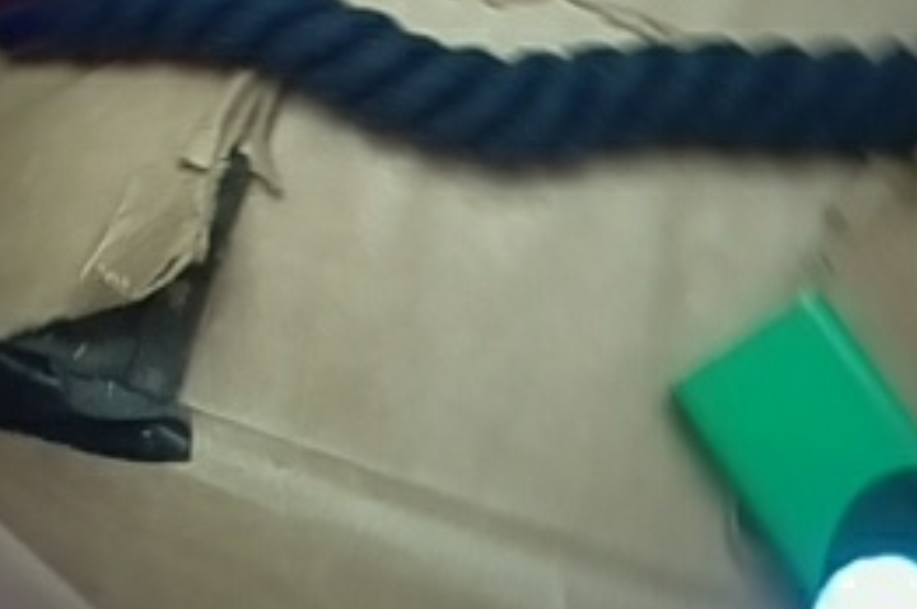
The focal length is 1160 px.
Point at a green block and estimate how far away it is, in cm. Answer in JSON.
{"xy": [792, 411], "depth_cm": 18.6}
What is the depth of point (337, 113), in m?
0.216
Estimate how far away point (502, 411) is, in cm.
20.8
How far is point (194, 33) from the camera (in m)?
0.201
